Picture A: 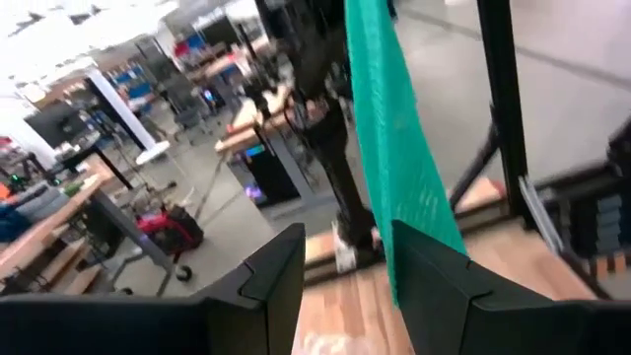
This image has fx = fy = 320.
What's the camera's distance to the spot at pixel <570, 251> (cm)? 61.0
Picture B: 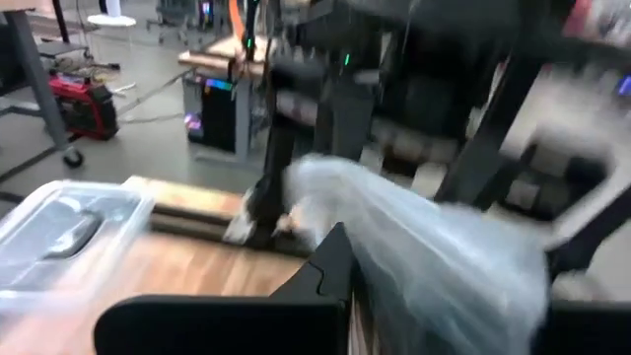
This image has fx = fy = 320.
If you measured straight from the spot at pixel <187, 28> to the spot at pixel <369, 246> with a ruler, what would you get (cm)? 567.6
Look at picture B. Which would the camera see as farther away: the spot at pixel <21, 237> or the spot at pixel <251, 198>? spot at pixel <251, 198>
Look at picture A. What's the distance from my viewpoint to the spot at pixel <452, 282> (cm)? 6.5
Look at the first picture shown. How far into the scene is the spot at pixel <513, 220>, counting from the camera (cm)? 71.1
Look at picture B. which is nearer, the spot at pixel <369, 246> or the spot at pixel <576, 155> spot at pixel <369, 246>
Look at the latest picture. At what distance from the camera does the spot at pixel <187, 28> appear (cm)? 484.9
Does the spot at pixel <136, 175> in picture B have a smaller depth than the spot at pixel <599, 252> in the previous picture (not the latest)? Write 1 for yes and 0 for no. 0
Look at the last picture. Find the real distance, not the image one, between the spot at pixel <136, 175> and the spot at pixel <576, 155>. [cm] 236.5
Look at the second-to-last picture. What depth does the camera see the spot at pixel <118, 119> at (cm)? 293.6
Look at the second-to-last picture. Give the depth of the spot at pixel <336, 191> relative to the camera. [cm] 66.7
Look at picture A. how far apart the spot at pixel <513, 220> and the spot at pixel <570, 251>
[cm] 12.3
